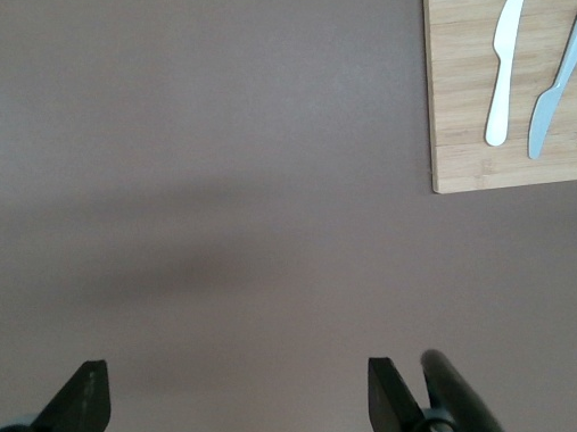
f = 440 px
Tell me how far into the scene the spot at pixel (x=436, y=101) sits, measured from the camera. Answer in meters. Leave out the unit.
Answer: 0.490
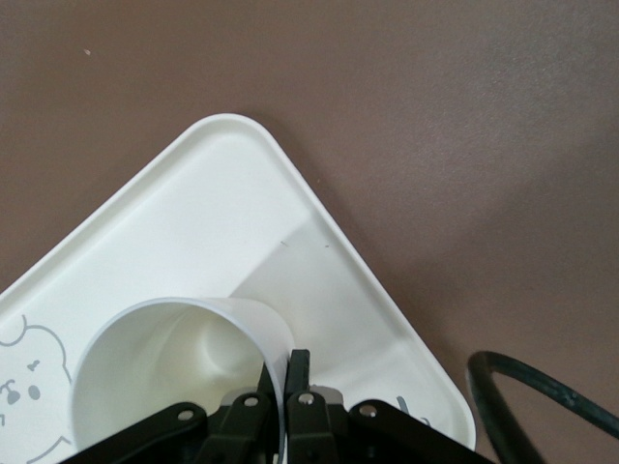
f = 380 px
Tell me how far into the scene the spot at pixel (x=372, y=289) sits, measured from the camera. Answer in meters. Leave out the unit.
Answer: 0.192
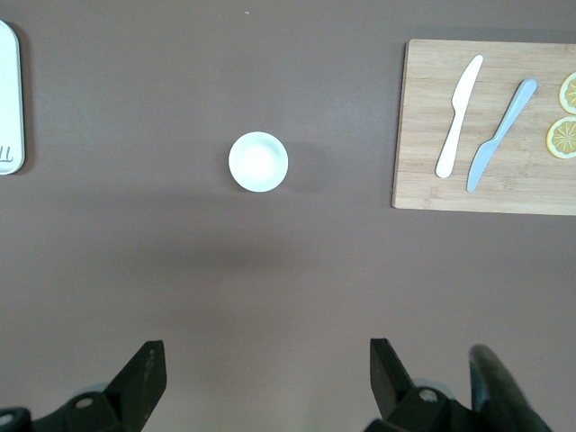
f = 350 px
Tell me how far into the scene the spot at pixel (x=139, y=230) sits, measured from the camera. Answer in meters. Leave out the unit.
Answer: 0.546
